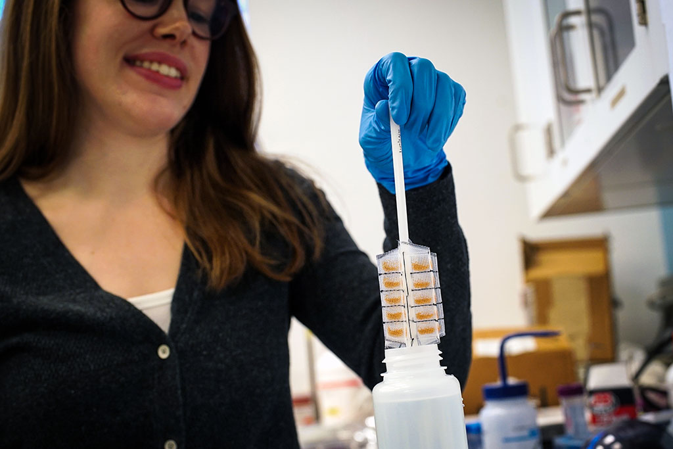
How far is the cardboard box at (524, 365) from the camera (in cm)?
218.2
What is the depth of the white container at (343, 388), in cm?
226.2
